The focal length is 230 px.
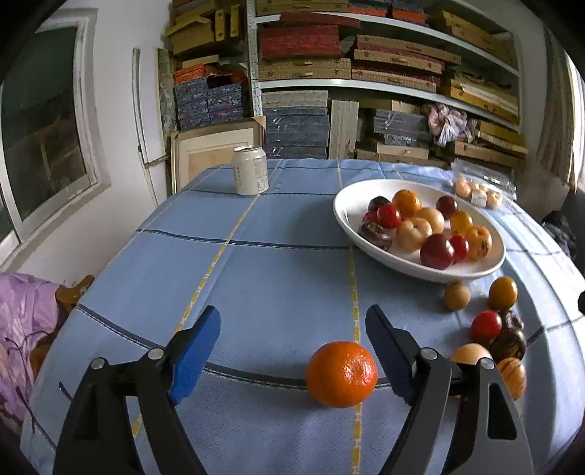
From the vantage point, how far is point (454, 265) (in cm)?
21.6

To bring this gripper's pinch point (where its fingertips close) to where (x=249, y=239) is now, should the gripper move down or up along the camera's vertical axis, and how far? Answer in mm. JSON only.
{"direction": "up", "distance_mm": 47}

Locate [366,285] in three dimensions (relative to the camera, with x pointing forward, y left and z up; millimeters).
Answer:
(216, -73, -37)

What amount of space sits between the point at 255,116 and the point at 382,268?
127.4cm

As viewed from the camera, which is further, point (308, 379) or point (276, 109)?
point (276, 109)

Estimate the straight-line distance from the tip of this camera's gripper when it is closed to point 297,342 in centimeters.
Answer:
5.6

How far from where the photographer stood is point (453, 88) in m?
0.793

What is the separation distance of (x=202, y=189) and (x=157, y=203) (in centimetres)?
111.1

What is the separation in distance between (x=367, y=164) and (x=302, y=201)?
285 millimetres

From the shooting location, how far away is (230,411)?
12.2cm

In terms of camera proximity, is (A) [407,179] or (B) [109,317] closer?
(B) [109,317]

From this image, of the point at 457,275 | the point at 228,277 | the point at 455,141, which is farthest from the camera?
the point at 455,141

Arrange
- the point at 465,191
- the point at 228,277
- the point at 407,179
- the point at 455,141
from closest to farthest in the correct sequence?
1. the point at 228,277
2. the point at 465,191
3. the point at 407,179
4. the point at 455,141

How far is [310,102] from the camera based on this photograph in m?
1.103

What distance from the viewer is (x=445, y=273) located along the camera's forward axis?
169mm

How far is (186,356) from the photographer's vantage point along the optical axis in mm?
71

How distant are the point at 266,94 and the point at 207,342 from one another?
4.563 feet

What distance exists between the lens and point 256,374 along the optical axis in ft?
0.482

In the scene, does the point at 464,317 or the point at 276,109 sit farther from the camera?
the point at 276,109

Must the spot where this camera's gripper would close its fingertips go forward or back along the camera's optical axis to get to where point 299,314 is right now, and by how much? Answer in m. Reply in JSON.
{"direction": "forward", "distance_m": 0.062}

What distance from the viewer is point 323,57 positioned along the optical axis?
885 mm

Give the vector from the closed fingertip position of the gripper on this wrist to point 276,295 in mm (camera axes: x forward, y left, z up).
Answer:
(81, 16, -9)

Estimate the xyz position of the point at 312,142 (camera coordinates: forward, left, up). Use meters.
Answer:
(1.238, -0.115, 0.637)

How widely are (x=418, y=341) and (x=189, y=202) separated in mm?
415

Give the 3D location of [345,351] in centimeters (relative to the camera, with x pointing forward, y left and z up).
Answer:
(12.2, -3.1, -6.1)

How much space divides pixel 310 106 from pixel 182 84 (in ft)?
2.978

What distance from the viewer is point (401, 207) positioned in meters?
0.287
